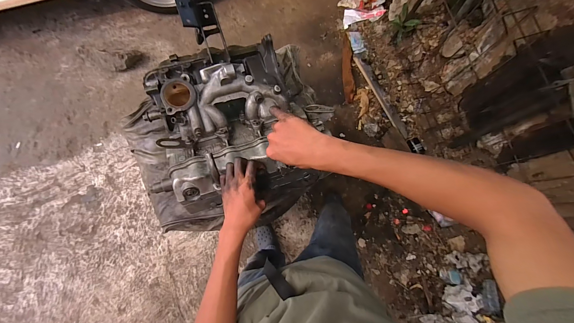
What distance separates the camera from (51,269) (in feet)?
3.853

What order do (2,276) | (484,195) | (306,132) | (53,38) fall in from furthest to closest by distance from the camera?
(53,38)
(2,276)
(306,132)
(484,195)

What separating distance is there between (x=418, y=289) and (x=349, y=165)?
1225 millimetres

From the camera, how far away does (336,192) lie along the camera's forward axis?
1.307 metres

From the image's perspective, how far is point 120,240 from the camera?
1231mm

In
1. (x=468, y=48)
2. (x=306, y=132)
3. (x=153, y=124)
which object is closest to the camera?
(x=306, y=132)

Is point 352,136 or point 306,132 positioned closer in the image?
point 306,132

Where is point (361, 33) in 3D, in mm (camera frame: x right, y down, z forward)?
(436, -747, 1422)

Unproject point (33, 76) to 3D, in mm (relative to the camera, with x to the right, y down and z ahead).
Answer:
(-1372, -457, 1316)

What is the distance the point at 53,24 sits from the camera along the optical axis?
1.347 m

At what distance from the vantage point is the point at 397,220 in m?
1.269

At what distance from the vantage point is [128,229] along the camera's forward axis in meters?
1.238

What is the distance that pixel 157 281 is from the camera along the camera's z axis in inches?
47.76

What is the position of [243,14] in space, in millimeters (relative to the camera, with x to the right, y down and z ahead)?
(-264, -883, 1459)

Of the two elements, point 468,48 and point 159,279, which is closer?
point 468,48

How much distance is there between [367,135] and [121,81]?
54.79 inches

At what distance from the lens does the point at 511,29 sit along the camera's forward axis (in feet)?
2.687

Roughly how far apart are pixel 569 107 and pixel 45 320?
214.4 centimetres

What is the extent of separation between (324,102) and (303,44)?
37.5 centimetres

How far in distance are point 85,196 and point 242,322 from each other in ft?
4.222

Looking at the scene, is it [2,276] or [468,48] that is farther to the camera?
[2,276]

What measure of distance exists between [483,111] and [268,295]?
1125mm

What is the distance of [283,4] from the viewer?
4.896 feet
